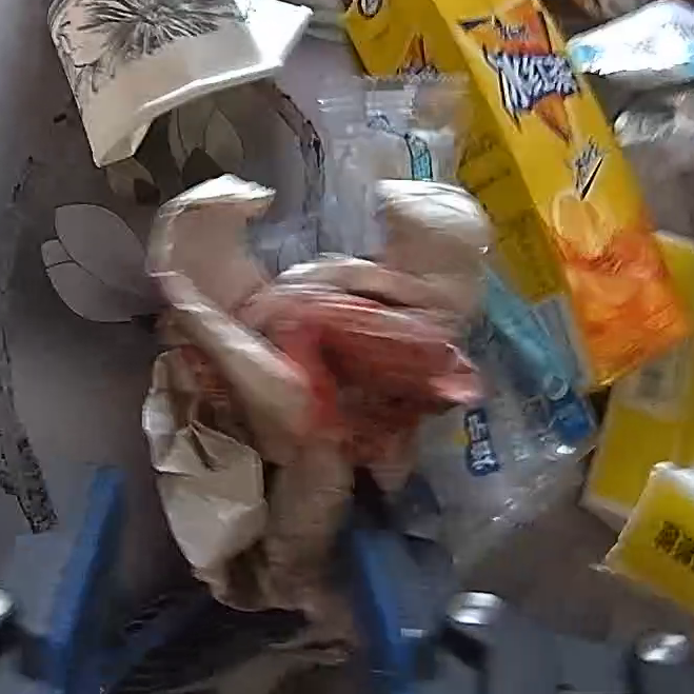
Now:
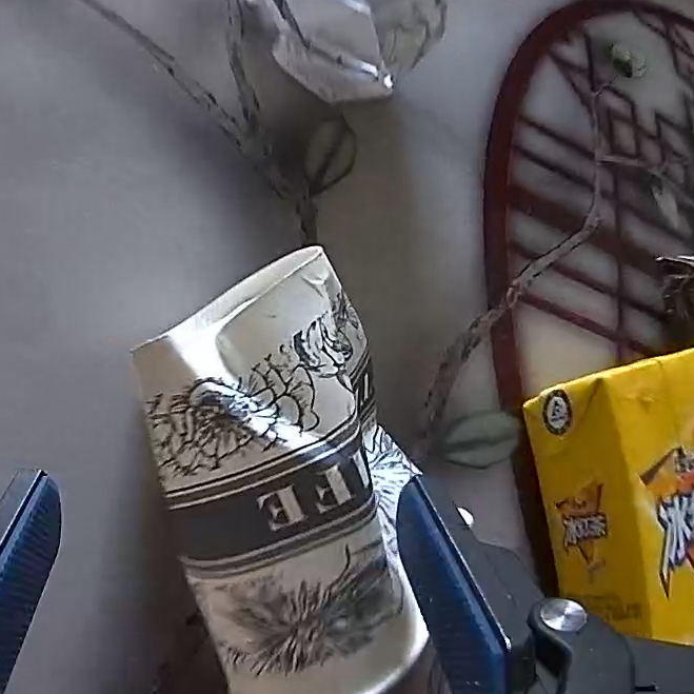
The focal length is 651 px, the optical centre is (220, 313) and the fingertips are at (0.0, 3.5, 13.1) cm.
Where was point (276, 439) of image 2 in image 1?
out of view
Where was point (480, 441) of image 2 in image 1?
[326, 26]
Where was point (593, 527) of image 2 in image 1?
[425, 78]
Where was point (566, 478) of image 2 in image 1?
[391, 53]
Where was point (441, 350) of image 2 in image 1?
out of view
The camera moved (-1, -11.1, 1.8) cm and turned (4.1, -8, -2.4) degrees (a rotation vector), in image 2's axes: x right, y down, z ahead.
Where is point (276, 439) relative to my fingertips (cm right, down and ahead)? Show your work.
Match in image 1: out of view, so can't triangulate
Depth: about 11.3 cm
Right of the camera = (x - centre x) * depth / focal length = (276 - 220) * 11.3 / 651 = 1.0 cm
Down from the camera = (y - centre y) * depth / focal length = (439 - 313) * 11.3 / 651 = 2.2 cm
Offset = (right, down, depth) - fingertips = (1.0, 2.2, 11.3) - (0.0, 3.5, 13.1) = (1.0, -1.3, -1.8) cm
Between the fingers? maybe
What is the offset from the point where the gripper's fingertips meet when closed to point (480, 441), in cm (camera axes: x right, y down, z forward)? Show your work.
Match in image 1: (326, 26)
Lens distortion: too large to triangulate
Depth: about 17.2 cm
Right of the camera: about 7.4 cm
Down from the camera: about 3.6 cm
Offset = (right, down, depth) - fingertips = (7.4, 3.6, 17.2) - (0.0, 3.5, 13.1) = (7.4, 0.1, 4.1) cm
Between the fingers? no
